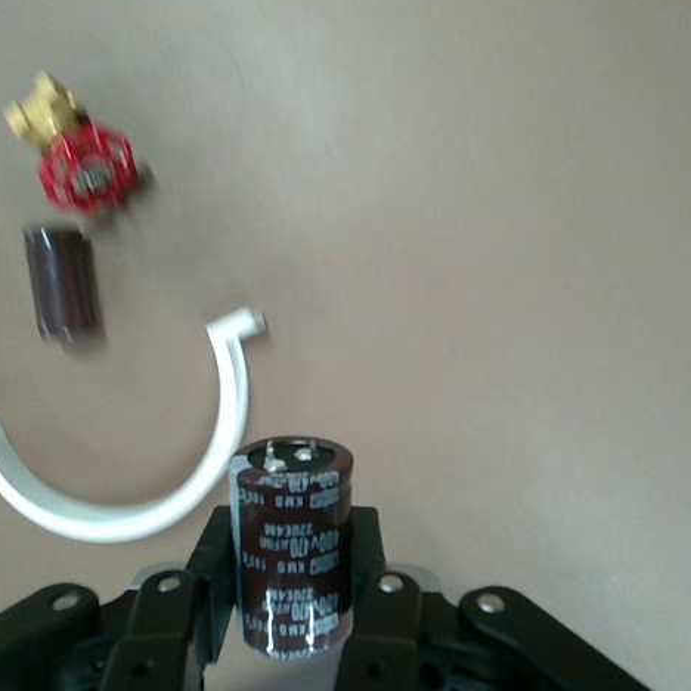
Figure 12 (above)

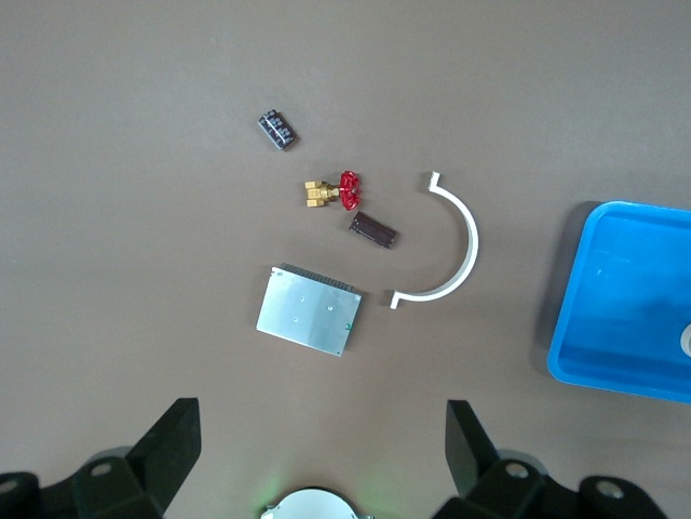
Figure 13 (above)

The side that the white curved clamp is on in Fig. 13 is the right.
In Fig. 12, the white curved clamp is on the left.
